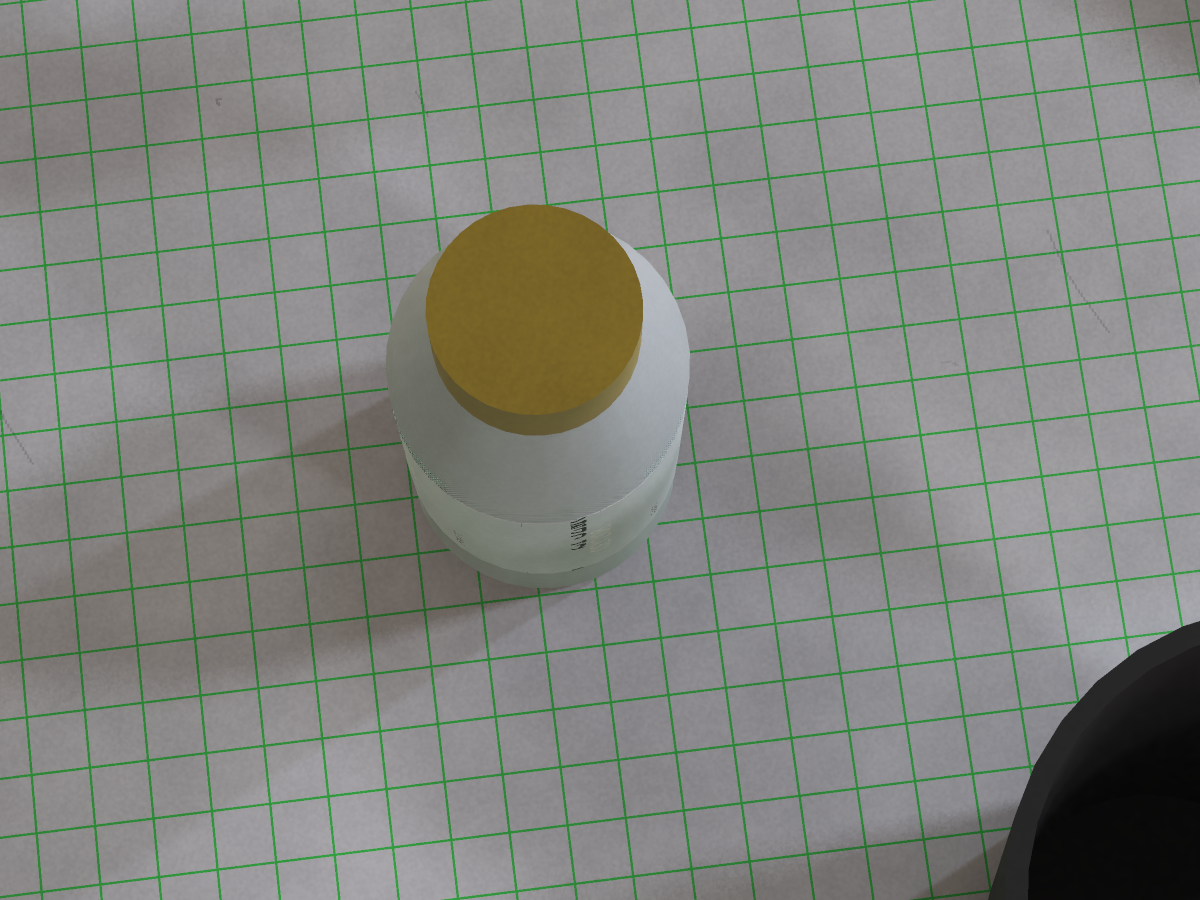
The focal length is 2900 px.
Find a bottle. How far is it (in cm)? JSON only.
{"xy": [539, 395], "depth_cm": 39.6}
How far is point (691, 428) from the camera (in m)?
0.496
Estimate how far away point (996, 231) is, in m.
0.504
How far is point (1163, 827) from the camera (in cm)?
47.8
